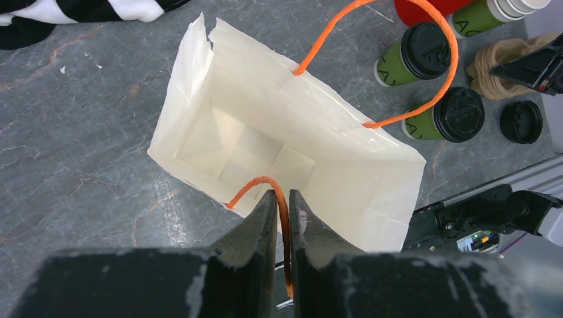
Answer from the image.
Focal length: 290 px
Given the surface at <48, 222> and the surface at <335, 89>, return the one farther from the camera. the surface at <335, 89>
What is the depth value of the surface at <522, 271> (inches)? 25 inches
From where the camera stands, is the surface at <291, 88> or the surface at <42, 140> closer? the surface at <291, 88>
Measure the straight-line distance from the surface at <335, 89> to the surface at <291, 88>. In inches, please. 11 inches
Could you estimate how far the surface at <64, 52> is from the camera (inches)? 16 inches
How much distance separates the camera from the surface at <96, 177> (inches)? 17 inches
